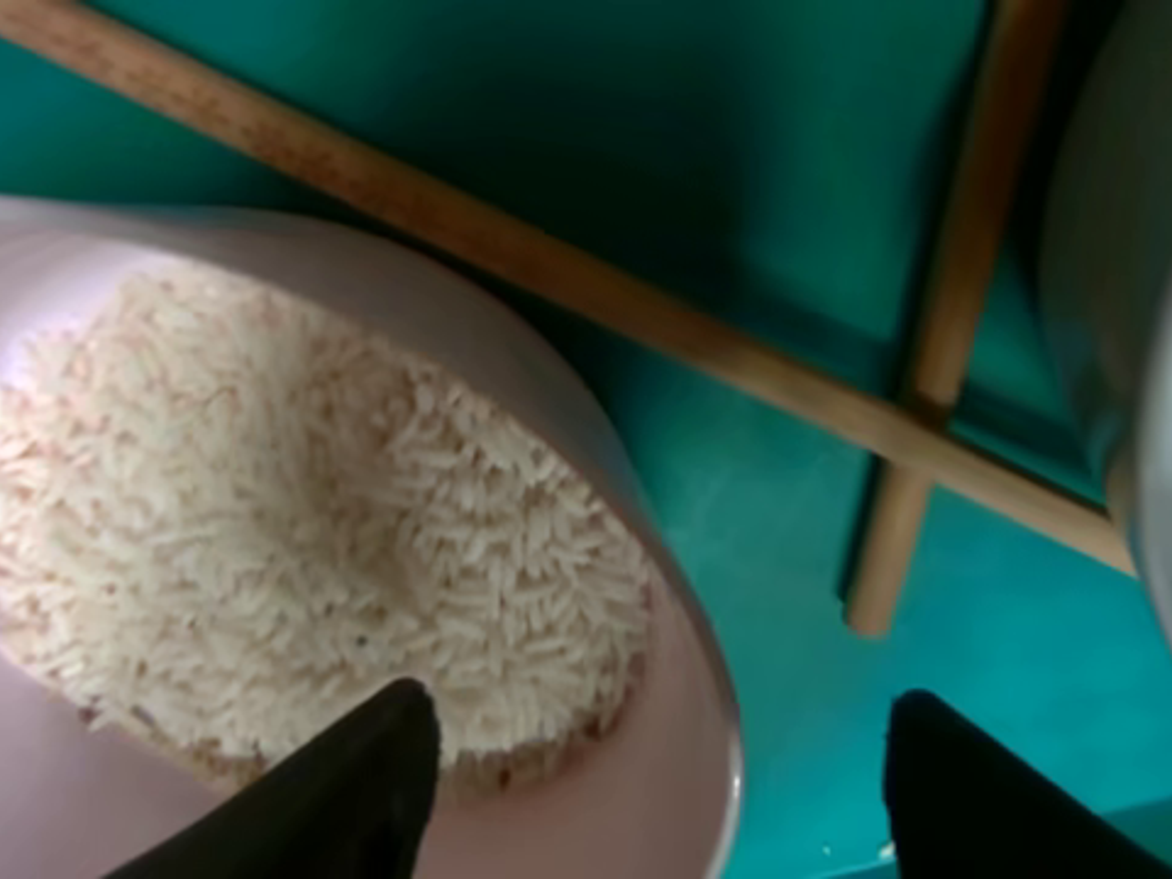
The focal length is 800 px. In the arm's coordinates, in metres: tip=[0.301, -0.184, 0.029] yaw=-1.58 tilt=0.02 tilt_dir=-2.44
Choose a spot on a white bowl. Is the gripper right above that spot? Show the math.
White bowl: at (23, 794)
Spot straight below the gripper: (656, 673)
Offset right in the picture ≈ -0.093 m
Offset up in the picture ≈ -0.026 m
Picture right, in the arm's axes = (cos(yaw), sin(yaw)) = (cos(-1.58), sin(-1.58)) = (-0.009, -1.000)
Picture up, in the arm's axes = (-sin(yaw), cos(yaw)) = (1.000, -0.009)
Move = offset right × picture right + offset up × picture up = -0.093 × (-0.009, -1.000) + (-0.026) × (1.000, -0.009) = (-0.025, 0.093) m
Target = tip + move = (0.301, -0.184) + (-0.025, 0.093) = (0.276, -0.091) m
Distance to move = √((-0.025)² + 0.093²) = 0.096 m
Lined up (within 0.02 m)? 0.096 ≥ 0.02, so no
